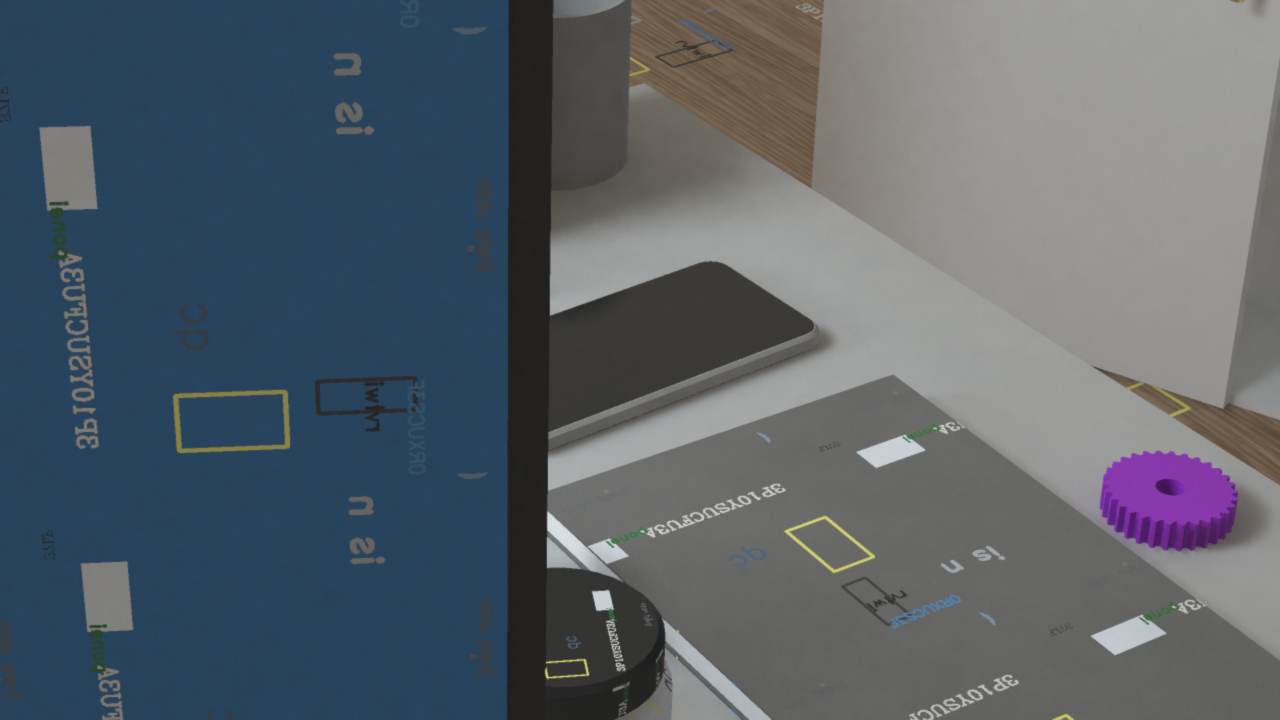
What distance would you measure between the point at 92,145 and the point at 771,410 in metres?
0.56

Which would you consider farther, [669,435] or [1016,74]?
[1016,74]

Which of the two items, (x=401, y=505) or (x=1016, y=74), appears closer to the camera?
(x=401, y=505)

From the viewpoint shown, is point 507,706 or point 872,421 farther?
point 872,421

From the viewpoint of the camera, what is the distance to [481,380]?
0.60 metres

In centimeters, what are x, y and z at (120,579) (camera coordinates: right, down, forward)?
(-11.5, 4.9, 61.8)

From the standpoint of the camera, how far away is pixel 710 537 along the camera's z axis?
39.24 inches

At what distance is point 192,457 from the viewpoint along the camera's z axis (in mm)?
604

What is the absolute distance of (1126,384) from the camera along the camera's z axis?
7.494 feet

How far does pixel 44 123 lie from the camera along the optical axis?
55.9 centimetres

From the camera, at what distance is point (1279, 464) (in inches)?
86.13

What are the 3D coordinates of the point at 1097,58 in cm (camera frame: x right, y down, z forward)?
(35.7, -23.6, 217.4)

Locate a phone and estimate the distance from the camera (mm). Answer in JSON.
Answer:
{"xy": [663, 346], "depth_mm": 1117}

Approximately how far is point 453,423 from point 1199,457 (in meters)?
0.53

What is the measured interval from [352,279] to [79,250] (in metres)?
0.06

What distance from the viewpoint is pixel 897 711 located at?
91.5cm

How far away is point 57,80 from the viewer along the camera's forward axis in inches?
21.81

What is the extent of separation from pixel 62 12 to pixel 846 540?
50.6cm
